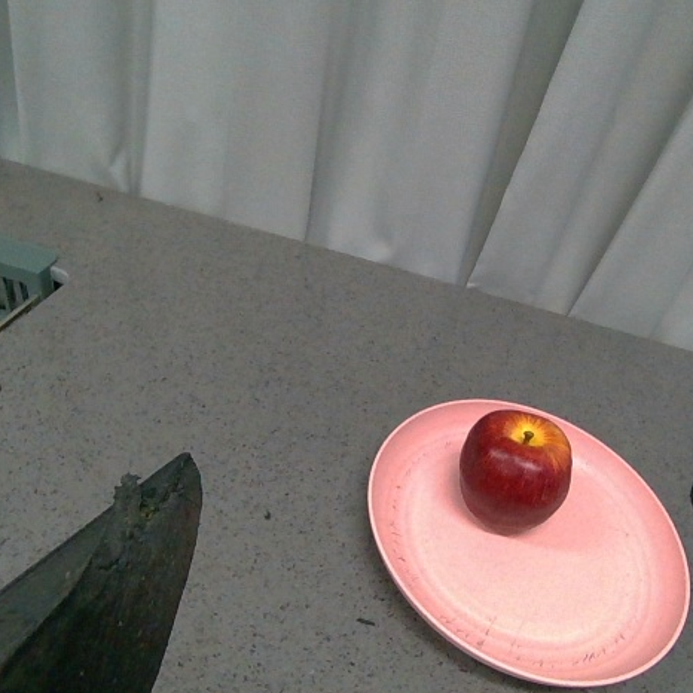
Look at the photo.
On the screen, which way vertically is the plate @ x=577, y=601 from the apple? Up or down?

Down.

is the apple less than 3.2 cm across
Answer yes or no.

No.

